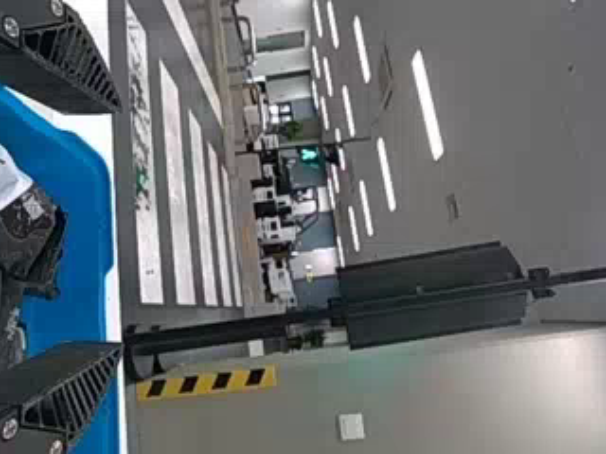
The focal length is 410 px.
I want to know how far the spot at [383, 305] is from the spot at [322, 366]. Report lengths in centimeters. ~83.0 cm
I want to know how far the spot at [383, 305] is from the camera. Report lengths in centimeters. ~160.7 cm
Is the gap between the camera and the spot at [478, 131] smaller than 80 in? No
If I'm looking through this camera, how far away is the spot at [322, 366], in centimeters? ~226.7 cm
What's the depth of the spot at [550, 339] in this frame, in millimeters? ~2260 mm
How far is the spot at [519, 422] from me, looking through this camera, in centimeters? ~219.3 cm
